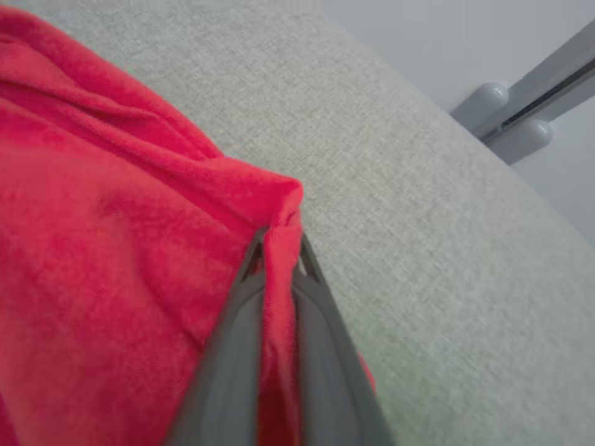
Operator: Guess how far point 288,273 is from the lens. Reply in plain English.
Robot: In camera coordinates, point 288,273 has a depth of 3.3 inches.
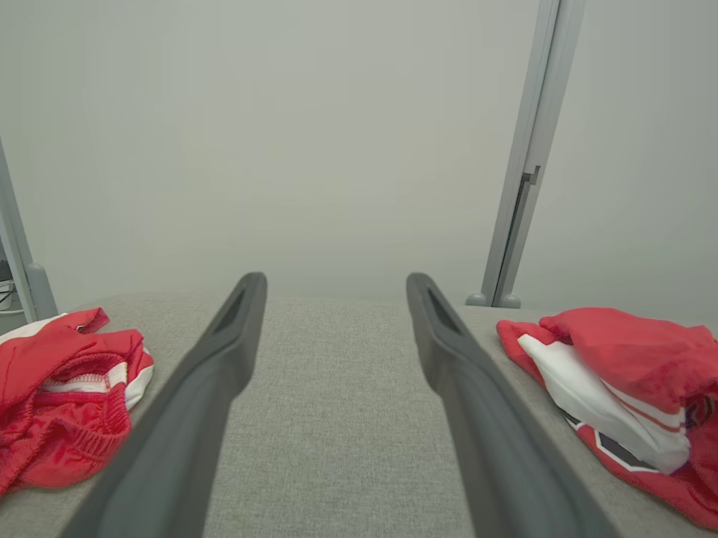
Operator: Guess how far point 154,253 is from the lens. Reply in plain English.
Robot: In camera coordinates, point 154,253 has a depth of 29.4 inches.
